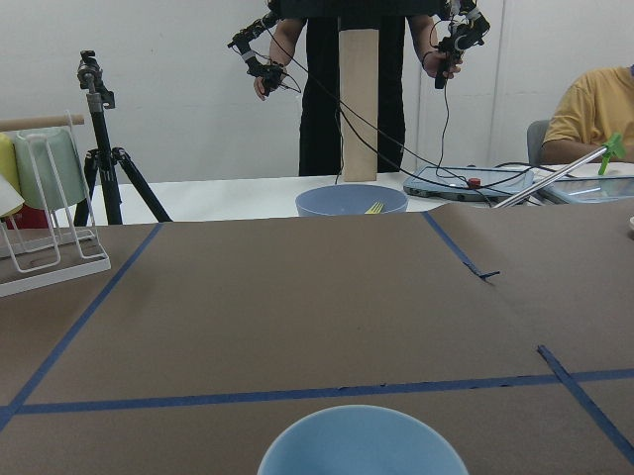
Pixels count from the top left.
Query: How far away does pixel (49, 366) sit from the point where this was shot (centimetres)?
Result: 37 centimetres.
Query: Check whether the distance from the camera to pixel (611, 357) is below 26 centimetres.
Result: no
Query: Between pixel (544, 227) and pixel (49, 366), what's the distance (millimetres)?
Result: ~602 millimetres
